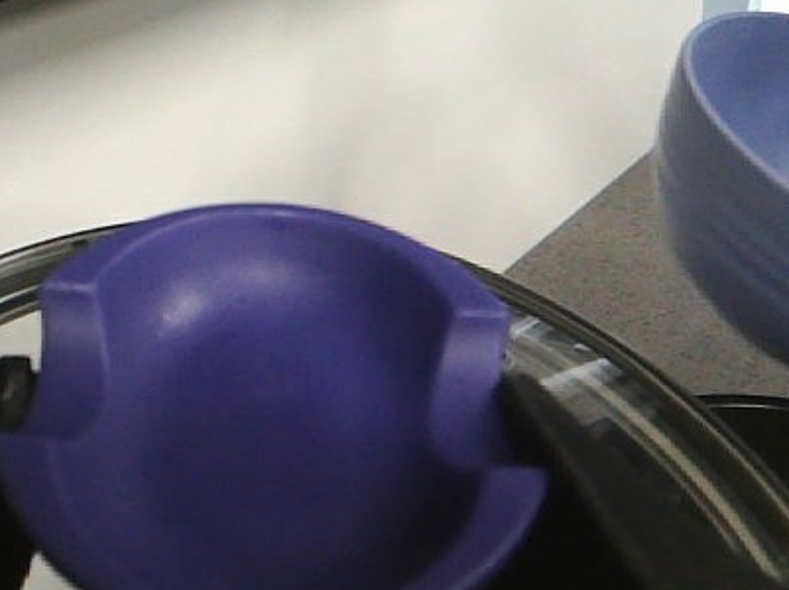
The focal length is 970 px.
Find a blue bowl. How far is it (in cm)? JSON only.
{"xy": [258, 457], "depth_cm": 11.1}
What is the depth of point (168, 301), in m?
0.12
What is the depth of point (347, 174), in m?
0.52
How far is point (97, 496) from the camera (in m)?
0.10
